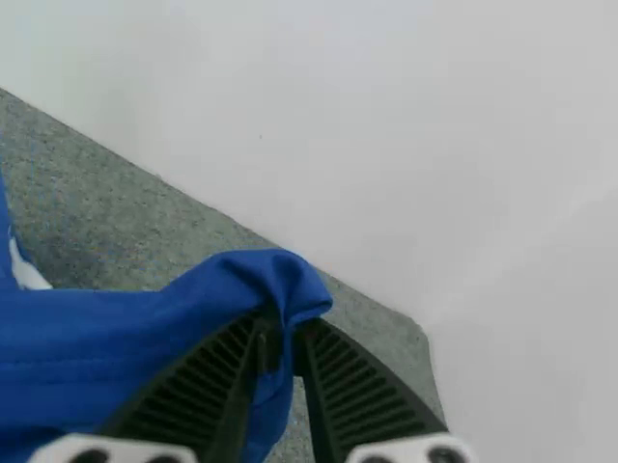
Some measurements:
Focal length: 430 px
Input: Distance of the spot at pixel x=275, y=117 from the lens?
Output: Roughly 0.548 metres
Input: Depth of the spot at pixel x=267, y=93 from the viewer?
Output: Roughly 0.529 metres
Input: Tell me the distance from the viewpoint to the spot at pixel x=551, y=288.
Output: Roughly 0.593 metres
Input: is the spot at pixel x=237, y=373 more distant from the lens than the spot at pixel x=498, y=344
Output: No
Input: Depth to the spot at pixel x=494, y=72, please.
Output: Roughly 0.513 metres
